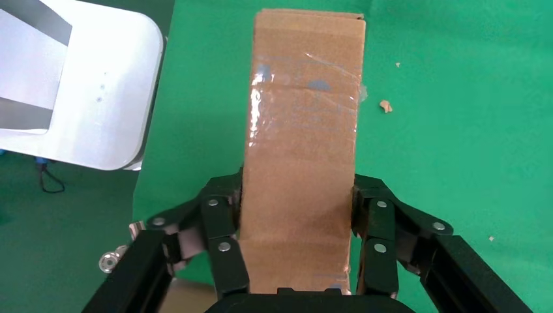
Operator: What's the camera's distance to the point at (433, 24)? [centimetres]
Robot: 39.9 cm
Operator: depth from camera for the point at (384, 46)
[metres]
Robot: 0.401 m
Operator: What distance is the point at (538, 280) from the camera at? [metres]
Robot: 0.366 m
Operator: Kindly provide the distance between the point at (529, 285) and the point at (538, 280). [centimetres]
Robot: 1.3 cm
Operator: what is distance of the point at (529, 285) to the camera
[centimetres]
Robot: 36.7 cm
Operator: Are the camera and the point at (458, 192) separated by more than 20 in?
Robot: No
